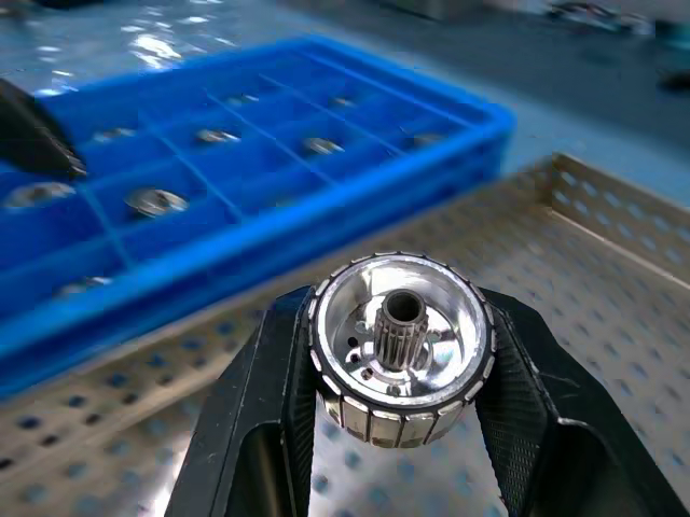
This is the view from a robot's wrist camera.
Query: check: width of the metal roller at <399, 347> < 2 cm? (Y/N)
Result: N.
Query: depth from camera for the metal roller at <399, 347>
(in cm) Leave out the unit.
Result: 7.3
